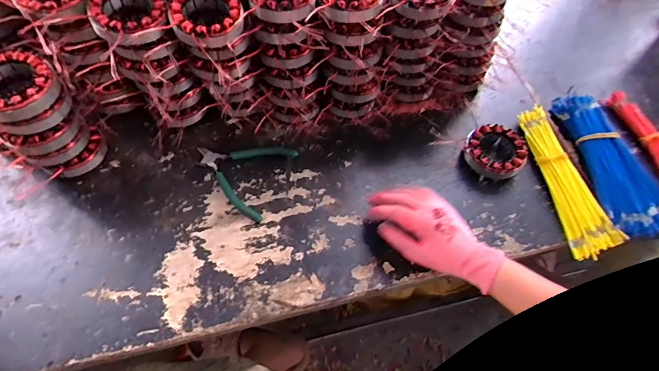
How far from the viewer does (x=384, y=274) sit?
0.489 meters

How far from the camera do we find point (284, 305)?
1.513ft

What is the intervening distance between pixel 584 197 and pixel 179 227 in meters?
0.566

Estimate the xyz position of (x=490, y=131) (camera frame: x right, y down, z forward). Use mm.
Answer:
(246, -82, 580)

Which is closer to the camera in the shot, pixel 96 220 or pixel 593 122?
pixel 96 220

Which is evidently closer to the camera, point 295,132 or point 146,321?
point 146,321

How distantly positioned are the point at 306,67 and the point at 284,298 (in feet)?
1.076

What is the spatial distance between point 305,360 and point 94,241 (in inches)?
17.75

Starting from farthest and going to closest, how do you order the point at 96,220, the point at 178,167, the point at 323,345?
the point at 323,345 > the point at 178,167 > the point at 96,220

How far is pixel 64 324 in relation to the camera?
0.435 metres

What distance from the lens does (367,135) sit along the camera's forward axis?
596mm

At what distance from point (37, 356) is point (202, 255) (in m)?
0.198

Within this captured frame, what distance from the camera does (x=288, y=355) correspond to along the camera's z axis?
74.2cm

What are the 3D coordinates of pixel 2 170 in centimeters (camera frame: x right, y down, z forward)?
(-45.6, -2.0, 53.0)

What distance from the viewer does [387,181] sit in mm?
565

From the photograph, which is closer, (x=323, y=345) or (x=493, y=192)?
(x=493, y=192)

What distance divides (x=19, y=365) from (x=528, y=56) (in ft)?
2.930

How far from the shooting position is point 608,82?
69.3 cm

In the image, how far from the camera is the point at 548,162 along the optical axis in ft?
1.860

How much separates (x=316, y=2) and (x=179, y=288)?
399 millimetres

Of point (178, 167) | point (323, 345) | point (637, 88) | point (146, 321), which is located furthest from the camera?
point (323, 345)

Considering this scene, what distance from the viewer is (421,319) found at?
0.974 meters

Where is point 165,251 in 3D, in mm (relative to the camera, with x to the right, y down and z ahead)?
(-211, 85, 489)
